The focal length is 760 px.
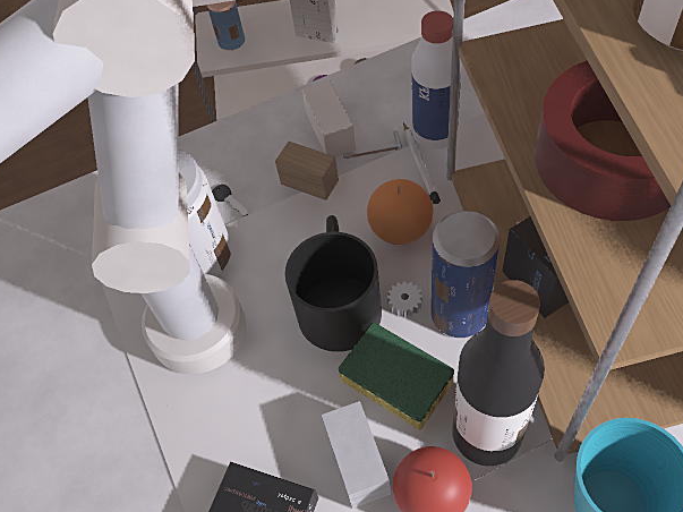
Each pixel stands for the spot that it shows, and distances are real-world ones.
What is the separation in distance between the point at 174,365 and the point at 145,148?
0.890 feet

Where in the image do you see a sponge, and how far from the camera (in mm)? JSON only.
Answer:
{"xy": [397, 375], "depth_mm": 658}

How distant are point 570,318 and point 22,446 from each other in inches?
19.87

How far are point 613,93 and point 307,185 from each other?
449 mm

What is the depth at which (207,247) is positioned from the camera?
2.339 feet

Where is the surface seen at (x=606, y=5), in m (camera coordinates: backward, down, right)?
(-0.404, -0.134, 0.141)

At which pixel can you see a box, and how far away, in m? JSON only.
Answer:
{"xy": [329, 119], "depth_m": 0.808}

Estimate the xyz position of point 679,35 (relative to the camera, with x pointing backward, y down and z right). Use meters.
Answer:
(-0.369, -0.108, 0.165)

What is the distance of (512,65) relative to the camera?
627 millimetres

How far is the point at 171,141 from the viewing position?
48.7 centimetres

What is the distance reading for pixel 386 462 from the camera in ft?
2.115

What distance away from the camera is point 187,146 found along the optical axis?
33.80 inches

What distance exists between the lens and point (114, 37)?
388 mm

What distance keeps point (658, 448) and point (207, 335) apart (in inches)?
15.14

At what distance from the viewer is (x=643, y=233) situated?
52.9cm

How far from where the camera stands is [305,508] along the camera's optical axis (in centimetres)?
60.4

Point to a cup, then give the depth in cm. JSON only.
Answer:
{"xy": [632, 480], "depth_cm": 61.5}

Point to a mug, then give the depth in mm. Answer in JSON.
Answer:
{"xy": [334, 283], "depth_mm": 739}
